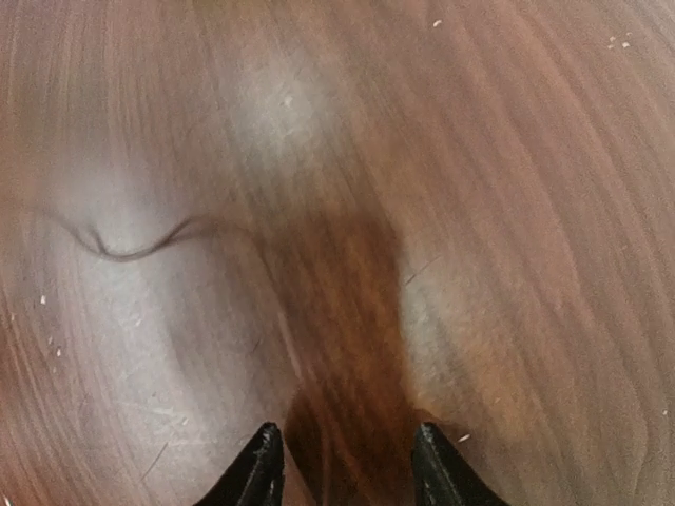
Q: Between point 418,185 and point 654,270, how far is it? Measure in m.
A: Roughly 0.101 m.
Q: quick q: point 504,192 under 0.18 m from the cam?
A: Yes.
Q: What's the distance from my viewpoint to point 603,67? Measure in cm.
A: Roughly 11.5 cm.
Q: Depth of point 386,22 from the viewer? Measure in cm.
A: Roughly 11.9 cm.
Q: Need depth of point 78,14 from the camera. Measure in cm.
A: Roughly 13.2 cm.
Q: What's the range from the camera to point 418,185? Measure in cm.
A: Roughly 10.9 cm.
